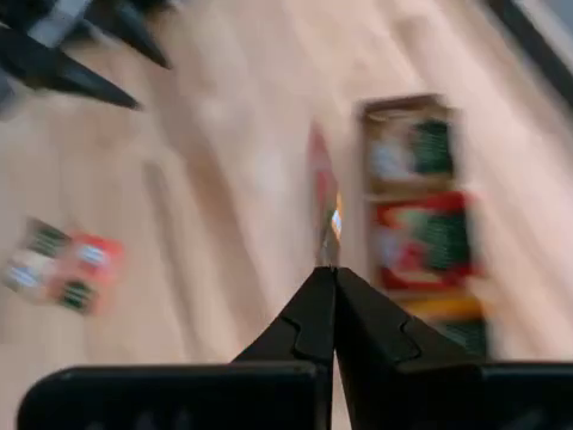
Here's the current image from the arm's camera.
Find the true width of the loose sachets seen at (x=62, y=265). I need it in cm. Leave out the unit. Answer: 8
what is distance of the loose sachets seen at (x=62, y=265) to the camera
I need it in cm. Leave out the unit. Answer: 42
